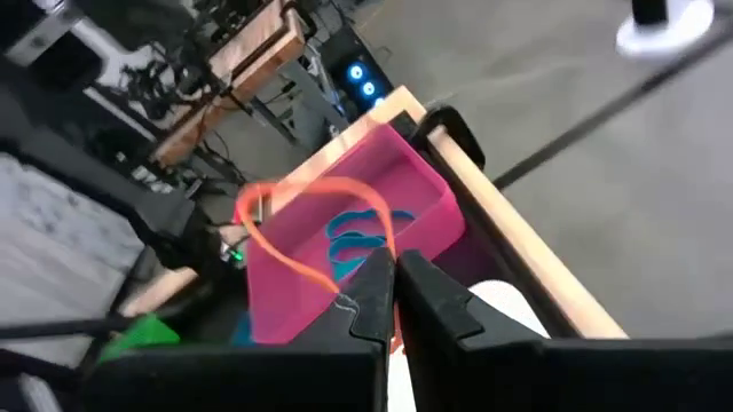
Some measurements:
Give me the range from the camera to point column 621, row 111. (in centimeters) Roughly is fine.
Point column 621, row 111 sits about 134 centimeters away.
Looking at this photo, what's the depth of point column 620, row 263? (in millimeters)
Roughly 1051 millimeters from the viewpoint.
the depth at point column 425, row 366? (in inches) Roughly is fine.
About 3 inches.
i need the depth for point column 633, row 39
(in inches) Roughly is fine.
Estimated at 58 inches.
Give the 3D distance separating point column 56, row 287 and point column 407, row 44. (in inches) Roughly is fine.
120 inches or so.
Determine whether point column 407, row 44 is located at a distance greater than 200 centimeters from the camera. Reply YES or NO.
YES.
